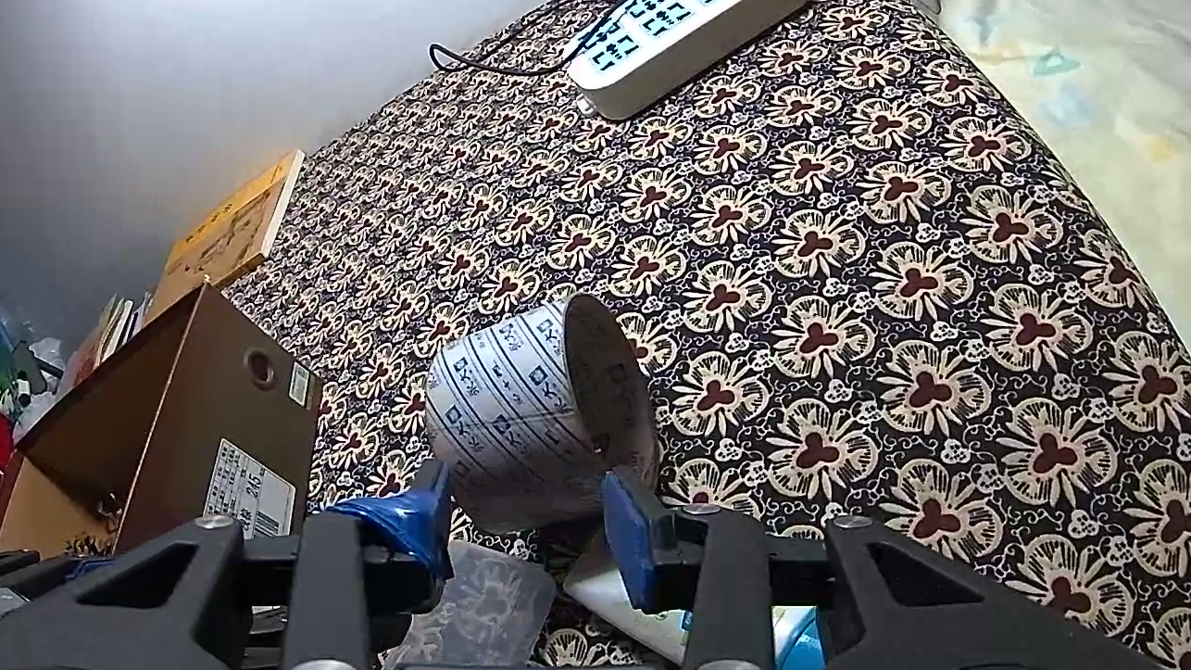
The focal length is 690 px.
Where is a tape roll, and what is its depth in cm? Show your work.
Location: (537, 400)
Endpoints: (505, 320), (577, 517)
Size in pixels = sqrt((577 - 505)^2 + (517 - 320)^2) = 210 px
Real size ≈ 7.6 cm
Distance from the camera = focal length * real size / size in pixels = 690 * 7.6 / 210 = 25.0 cm
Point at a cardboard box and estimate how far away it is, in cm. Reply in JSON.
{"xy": [197, 417], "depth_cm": 34.0}
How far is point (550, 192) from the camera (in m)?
0.429
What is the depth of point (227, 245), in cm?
70.8
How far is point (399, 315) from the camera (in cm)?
44.9
